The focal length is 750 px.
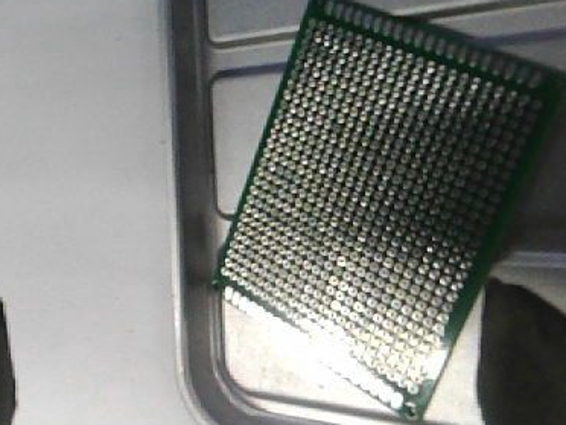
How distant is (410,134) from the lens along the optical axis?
0.164 meters

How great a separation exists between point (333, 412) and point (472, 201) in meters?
0.060

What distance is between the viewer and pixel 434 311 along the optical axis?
0.166 m

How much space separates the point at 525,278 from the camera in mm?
157

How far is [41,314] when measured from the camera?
9.23 inches

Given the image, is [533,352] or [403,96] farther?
[403,96]

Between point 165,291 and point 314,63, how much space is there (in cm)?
7.8

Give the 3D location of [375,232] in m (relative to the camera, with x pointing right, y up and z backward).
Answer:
(0.020, -0.004, -0.170)

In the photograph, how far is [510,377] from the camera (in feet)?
0.357

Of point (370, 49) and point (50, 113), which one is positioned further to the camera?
point (50, 113)

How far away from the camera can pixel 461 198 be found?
16.0 cm

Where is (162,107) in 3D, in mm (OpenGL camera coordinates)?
(-33, 29, -203)

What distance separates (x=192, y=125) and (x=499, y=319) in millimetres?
104

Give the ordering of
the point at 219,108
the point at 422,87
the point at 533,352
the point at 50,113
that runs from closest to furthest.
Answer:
the point at 533,352 → the point at 422,87 → the point at 219,108 → the point at 50,113

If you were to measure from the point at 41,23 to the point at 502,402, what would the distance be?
0.174 m

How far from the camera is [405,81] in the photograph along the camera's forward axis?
16.3cm

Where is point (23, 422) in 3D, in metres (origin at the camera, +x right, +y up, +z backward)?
(-0.083, -0.067, -0.243)

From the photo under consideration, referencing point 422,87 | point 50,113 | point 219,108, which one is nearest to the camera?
point 422,87

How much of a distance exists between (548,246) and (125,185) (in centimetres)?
11.4

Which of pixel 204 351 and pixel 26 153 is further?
pixel 26 153

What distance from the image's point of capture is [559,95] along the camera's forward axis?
149 mm

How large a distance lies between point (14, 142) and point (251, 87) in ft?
0.306

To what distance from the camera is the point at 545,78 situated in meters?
0.149
